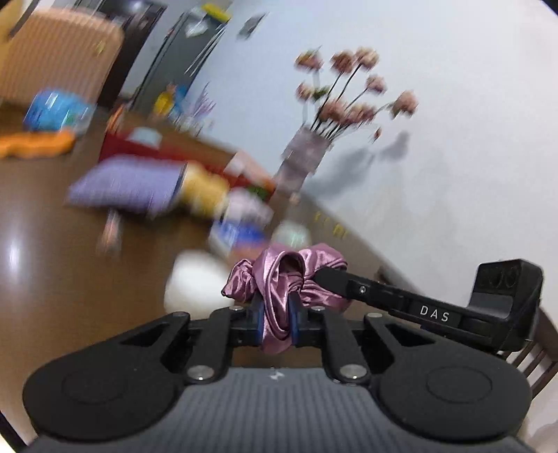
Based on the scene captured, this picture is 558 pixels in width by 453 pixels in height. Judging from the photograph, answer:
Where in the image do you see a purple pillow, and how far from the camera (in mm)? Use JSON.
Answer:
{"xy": [129, 185], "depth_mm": 244}

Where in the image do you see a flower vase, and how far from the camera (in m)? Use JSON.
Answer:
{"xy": [300, 160], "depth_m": 0.831}

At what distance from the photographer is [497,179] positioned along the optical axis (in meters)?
0.56

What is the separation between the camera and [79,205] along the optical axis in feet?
0.74

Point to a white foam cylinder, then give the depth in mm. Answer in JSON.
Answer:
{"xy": [195, 282], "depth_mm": 195}

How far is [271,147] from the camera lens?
52.91 inches

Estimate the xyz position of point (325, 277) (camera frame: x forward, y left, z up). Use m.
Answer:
(0.167, -0.031, -0.029)

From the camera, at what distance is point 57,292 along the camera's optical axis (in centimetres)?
13.5

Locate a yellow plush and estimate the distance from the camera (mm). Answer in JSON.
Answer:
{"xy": [202, 188], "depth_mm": 336}

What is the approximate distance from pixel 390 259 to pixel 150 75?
9.748ft

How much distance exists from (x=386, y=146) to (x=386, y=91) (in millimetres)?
251

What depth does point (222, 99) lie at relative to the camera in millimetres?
1889

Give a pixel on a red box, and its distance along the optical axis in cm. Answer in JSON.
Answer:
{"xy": [119, 146], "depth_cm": 29.9}

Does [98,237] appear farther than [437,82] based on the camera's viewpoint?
No

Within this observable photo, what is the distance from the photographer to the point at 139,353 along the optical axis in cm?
6.1

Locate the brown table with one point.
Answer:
(52, 279)

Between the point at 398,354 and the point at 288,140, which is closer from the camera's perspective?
the point at 398,354

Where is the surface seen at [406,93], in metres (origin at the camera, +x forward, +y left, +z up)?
(0.656, -0.400, 0.433)

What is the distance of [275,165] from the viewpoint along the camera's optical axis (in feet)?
4.28

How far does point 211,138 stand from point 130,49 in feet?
10.43

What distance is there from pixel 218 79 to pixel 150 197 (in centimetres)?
231.3

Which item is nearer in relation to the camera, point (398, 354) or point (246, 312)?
point (398, 354)

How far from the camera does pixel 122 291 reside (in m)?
0.18
